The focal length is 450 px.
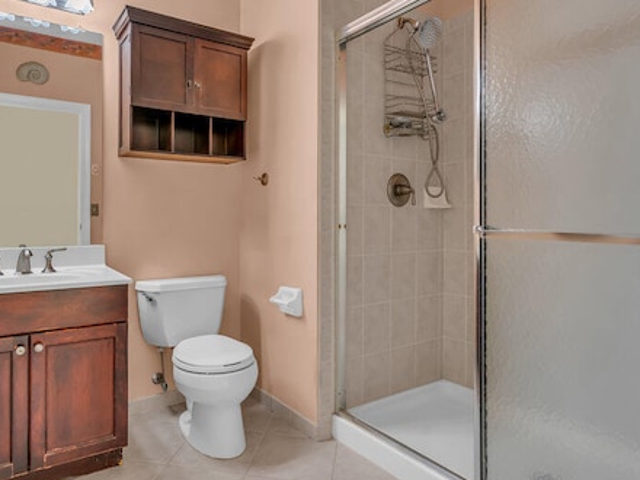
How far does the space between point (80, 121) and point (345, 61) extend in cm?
137

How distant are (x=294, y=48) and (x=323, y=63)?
22cm

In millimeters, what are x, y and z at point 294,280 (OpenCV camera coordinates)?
(-140, 203, 2369)

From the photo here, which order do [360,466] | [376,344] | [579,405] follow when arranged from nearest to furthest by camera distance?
[579,405] → [360,466] → [376,344]

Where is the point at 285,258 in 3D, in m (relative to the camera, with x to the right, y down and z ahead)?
(-0.19, 0.09, 2.43)

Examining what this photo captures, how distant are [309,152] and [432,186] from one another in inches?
33.9

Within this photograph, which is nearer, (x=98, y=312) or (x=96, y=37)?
(x=98, y=312)

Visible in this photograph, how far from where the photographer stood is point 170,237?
2.50 metres

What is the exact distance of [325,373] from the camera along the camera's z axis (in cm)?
228

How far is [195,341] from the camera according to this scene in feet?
7.14

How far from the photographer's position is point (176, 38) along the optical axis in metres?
2.22

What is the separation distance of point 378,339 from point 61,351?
155 centimetres

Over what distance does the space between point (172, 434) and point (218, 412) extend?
37 centimetres

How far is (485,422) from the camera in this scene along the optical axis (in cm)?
173

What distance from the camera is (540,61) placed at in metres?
1.59

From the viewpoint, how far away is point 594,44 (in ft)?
4.95

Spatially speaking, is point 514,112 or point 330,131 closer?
point 514,112

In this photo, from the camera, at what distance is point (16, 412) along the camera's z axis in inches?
64.2

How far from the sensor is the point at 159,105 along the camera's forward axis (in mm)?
2197

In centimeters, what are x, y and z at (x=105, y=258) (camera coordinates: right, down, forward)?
(-111, 9, 226)

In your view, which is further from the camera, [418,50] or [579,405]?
[418,50]

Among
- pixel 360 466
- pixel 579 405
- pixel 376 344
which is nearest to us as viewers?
pixel 579 405

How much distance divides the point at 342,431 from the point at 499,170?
1.40 metres
